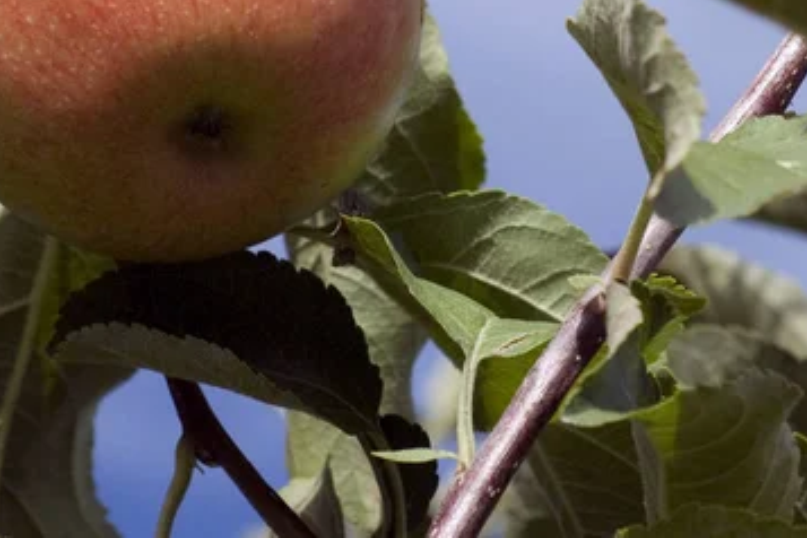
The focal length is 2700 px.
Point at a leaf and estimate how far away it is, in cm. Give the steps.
Position in the image: (231, 333)
Edges: (71, 299), (374, 365)
Size in pixels = √((374 - 71)² + (365 - 299)²) = 310 px
Physical size ≈ 4.7 cm
Distance = focal length × physical size / size in pixels = 2700 × 4.7 / 310 = 40.9 cm
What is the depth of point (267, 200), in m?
0.404
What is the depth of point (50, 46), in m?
0.386
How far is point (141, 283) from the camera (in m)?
0.412
